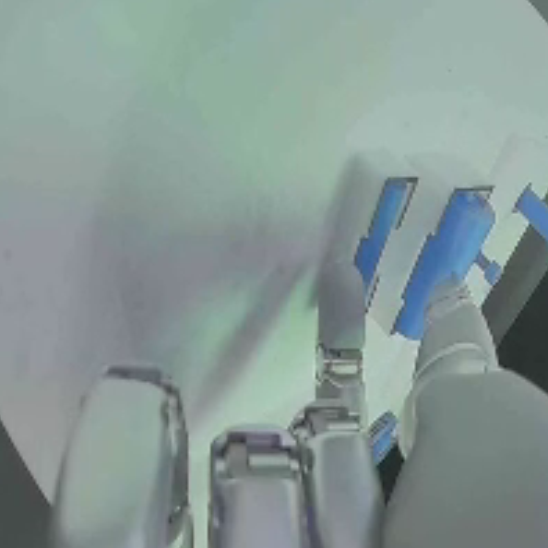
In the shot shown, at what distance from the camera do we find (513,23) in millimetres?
120

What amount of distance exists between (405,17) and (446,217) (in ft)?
0.217

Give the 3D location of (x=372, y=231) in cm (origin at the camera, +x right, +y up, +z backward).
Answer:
(3.2, 1.2, -12.2)

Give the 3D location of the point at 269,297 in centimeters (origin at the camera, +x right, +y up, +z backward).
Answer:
(-0.1, -0.6, -12.9)

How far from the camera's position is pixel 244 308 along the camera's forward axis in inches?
4.86

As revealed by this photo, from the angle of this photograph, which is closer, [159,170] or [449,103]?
[159,170]

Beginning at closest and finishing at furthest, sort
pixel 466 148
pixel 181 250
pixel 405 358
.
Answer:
pixel 181 250, pixel 466 148, pixel 405 358

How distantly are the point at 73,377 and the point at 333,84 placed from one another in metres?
0.088

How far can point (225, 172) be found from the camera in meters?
0.093

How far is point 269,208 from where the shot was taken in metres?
0.108

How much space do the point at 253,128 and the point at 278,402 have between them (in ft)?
0.367

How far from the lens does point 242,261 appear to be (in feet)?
0.368

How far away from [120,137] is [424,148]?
107mm

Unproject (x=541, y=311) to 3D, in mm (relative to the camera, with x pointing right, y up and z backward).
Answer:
(572, -41, -668)

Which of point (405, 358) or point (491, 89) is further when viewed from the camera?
point (405, 358)

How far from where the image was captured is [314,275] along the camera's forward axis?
0.138 meters

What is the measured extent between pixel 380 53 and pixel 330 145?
25mm

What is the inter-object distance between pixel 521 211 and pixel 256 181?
0.675 ft

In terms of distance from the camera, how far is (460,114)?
0.136m

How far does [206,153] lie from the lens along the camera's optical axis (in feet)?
0.286

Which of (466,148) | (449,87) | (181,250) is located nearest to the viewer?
(181,250)

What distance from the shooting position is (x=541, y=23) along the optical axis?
0.130 m

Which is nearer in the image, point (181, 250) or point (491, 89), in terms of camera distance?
point (181, 250)
